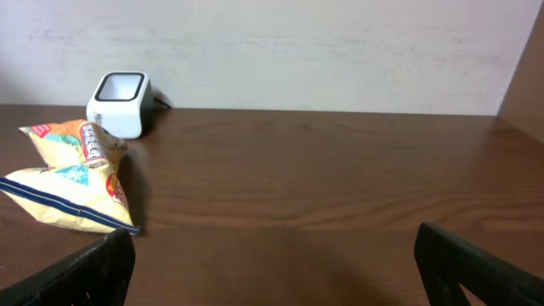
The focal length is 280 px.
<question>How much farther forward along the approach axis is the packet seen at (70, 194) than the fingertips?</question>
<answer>For the fingertips to be even with the packet seen at (70, 194), the arm must advance 0.170 m.</answer>
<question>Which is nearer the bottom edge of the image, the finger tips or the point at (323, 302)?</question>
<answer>The point at (323, 302) is closer to the bottom edge than the finger tips.</answer>
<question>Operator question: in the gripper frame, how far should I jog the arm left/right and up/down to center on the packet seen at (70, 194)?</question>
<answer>To line the gripper up with the packet seen at (70, 194) in its own frame, it should move 0.211 m to the left and 0.089 m down.</answer>
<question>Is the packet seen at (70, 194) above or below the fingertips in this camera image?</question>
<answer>The packet seen at (70, 194) appears above the fingertips in the camera image.</answer>
